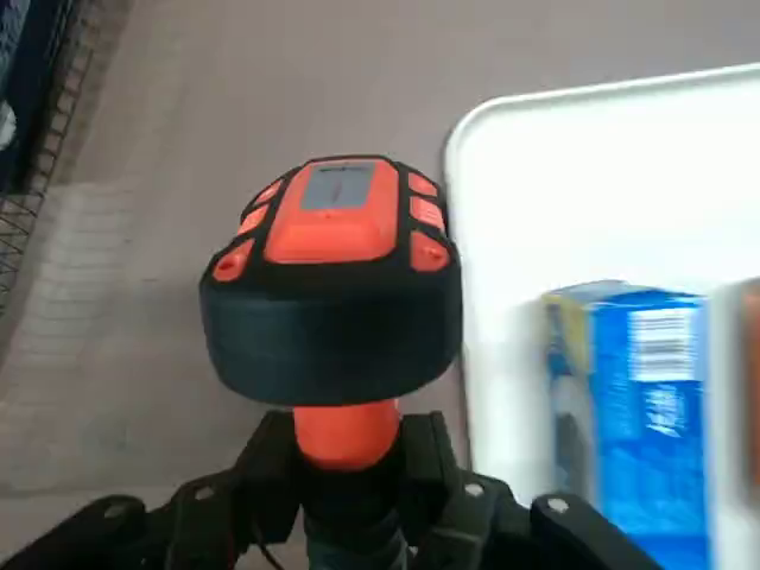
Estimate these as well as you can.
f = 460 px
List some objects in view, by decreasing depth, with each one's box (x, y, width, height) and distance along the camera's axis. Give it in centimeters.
black wire basket: [0, 0, 103, 315]; 27.2 cm
white plastic tray: [445, 65, 315, 505]; 25.6 cm
blue package: [543, 280, 168, 290]; 21.1 cm
orange object: [293, 400, 106, 71]; 11.0 cm
orange object: [238, 205, 30, 30]; 10.8 cm
orange object: [265, 159, 134, 105]; 9.3 cm
orange object: [411, 230, 38, 42]; 9.1 cm
orange object: [213, 239, 41, 42]; 9.1 cm

